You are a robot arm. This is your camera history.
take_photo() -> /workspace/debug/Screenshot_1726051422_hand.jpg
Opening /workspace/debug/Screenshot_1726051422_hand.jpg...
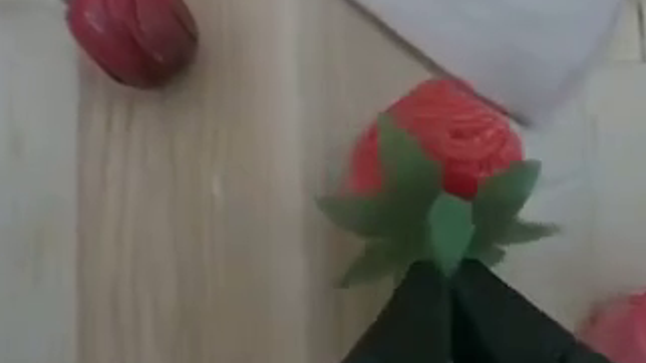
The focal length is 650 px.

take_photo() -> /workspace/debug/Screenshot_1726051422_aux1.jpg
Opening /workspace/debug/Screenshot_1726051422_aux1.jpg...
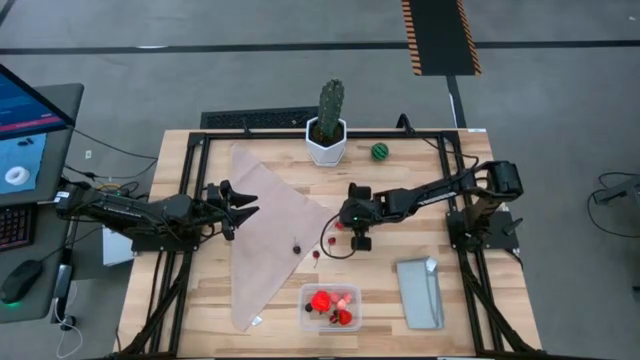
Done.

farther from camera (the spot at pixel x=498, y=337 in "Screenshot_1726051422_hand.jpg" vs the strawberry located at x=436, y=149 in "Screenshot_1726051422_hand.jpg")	strawberry located at x=436, y=149 in "Screenshot_1726051422_hand.jpg"
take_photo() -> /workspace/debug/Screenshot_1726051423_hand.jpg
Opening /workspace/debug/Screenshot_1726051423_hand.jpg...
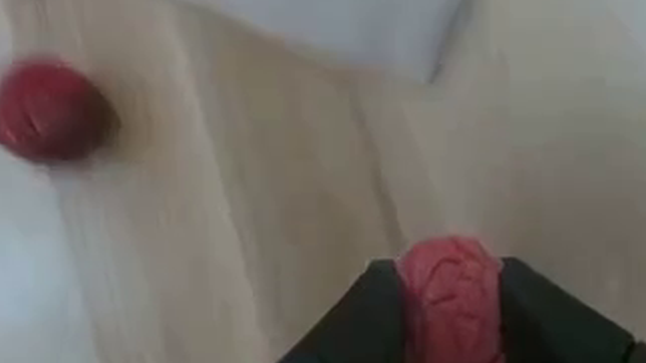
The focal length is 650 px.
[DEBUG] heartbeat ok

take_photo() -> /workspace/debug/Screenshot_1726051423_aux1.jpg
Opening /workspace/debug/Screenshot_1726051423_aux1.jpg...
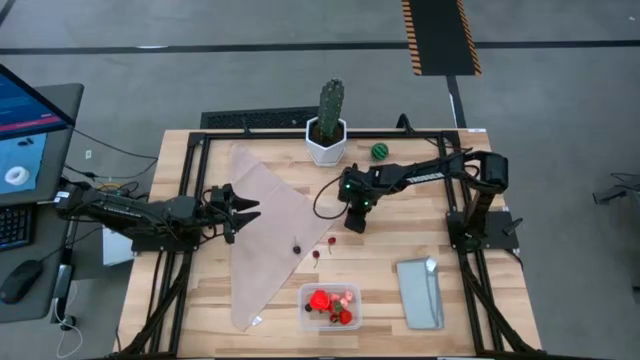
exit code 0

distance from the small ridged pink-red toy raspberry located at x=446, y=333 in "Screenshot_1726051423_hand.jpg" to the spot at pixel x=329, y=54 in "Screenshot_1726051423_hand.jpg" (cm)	7
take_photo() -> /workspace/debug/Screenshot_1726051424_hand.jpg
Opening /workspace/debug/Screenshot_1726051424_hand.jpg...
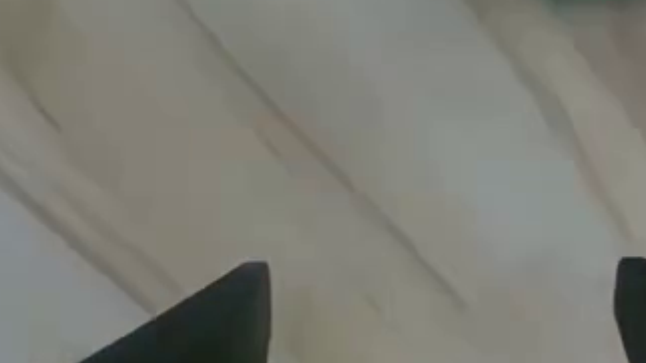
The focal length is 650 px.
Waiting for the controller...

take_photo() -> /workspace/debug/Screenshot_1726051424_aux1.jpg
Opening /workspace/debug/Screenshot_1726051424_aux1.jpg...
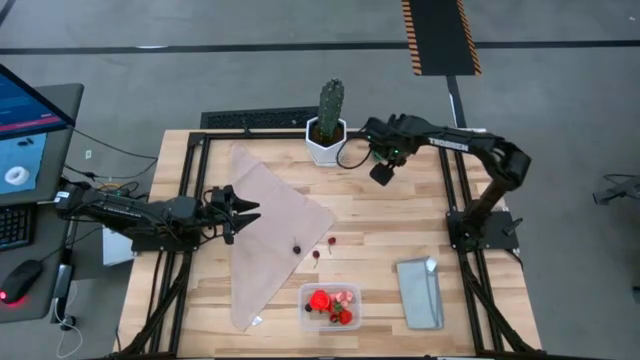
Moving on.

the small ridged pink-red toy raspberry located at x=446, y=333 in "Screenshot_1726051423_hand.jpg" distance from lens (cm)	9
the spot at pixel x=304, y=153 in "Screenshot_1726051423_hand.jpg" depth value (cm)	14
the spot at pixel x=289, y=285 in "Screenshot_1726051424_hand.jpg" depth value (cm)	21
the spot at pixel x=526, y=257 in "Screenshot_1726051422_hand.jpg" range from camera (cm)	13
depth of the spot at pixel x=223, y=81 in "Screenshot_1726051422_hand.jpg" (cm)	14
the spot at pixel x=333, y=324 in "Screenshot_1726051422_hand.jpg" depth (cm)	13
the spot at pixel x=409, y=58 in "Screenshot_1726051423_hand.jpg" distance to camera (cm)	13
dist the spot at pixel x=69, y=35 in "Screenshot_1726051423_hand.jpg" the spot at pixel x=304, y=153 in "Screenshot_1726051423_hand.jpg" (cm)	7
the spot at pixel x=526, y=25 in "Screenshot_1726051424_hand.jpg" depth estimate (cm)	19
